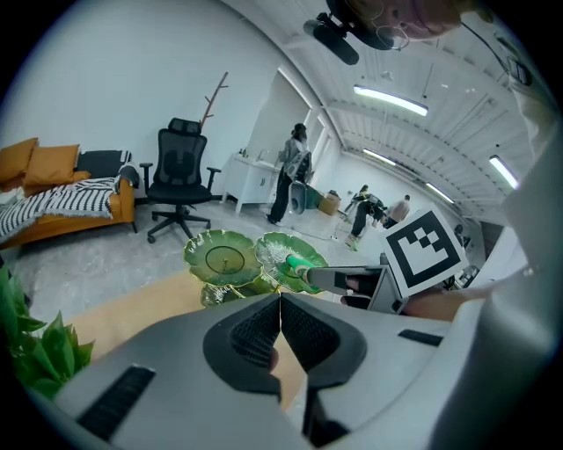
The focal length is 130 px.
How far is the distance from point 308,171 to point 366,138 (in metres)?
3.572

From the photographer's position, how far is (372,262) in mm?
2246

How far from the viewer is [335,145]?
14.113 ft

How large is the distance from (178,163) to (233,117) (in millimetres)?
1075

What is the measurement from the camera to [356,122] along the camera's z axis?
2846 millimetres

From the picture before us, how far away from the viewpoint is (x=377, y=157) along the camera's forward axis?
3739 millimetres

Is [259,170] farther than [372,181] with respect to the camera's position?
No

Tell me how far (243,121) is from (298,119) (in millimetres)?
1500

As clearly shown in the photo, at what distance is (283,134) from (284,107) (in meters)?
0.540

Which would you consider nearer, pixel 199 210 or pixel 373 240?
pixel 199 210

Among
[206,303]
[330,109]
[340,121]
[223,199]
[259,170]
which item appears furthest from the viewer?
[340,121]

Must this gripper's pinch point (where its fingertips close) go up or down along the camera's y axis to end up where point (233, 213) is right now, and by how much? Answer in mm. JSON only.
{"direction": "up", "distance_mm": 260}

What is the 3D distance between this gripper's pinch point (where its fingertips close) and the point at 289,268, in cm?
15.1

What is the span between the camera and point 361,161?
14.101ft

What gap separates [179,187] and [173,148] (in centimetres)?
46.4

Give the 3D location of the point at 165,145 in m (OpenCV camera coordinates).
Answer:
(-1.130, -0.810, 0.952)

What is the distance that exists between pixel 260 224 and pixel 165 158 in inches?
56.10

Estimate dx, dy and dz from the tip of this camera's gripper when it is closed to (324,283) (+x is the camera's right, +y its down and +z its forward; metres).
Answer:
(0.052, 0.024, 0.058)

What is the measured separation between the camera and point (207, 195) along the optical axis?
1.022m

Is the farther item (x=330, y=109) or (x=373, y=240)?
(x=330, y=109)

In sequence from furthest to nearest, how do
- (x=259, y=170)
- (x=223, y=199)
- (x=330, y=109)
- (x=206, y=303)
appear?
(x=330, y=109), (x=223, y=199), (x=259, y=170), (x=206, y=303)

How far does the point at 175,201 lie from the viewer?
83.0cm

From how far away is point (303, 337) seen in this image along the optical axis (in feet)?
0.249

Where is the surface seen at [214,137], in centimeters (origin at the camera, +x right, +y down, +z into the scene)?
(-89.3, -121.8, 150.2)

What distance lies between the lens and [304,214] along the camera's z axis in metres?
3.206

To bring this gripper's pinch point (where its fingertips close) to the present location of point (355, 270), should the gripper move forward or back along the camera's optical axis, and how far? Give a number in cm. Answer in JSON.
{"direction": "forward", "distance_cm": 2.6}

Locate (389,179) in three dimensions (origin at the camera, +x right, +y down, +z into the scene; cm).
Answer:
(396.7, -171.9, 389.2)
